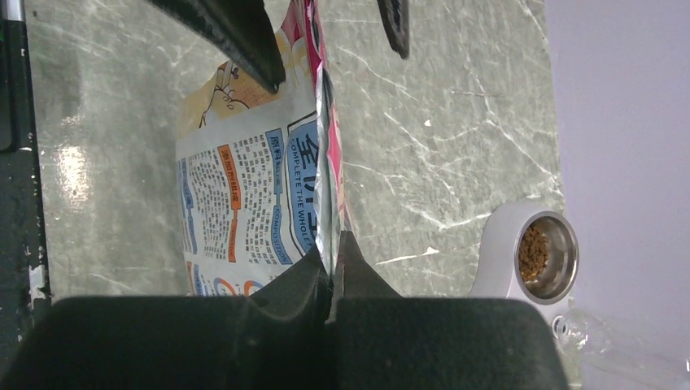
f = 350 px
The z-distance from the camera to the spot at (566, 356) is 587 millimetres.
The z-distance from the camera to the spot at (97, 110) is 337 millimetres.
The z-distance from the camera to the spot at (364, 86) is 455 millimetres.
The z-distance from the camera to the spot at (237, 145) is 195 millimetres.
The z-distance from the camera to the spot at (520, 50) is 574 millimetres.
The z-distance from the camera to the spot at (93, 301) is 33 millimetres.
